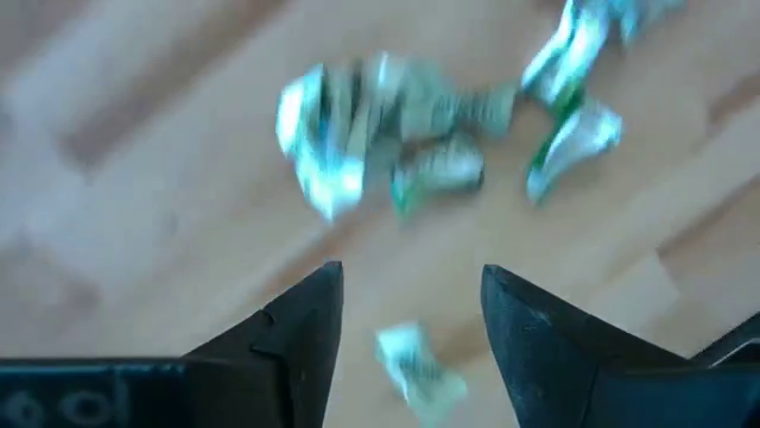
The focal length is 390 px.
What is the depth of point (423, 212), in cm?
19.7
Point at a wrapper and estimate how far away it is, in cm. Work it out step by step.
Pixel: (431, 386)
Endpoints: (395, 386), (435, 358)
Apparent span = sqrt((435 - 395)^2 + (386 - 358)^2) = 49 px
Real span ≈ 2.8 cm
Distance from the camera = focal length * real span / apparent span = 390 * 2.8 / 49 = 22.3 cm
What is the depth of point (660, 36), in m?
0.189
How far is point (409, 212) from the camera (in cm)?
19.5
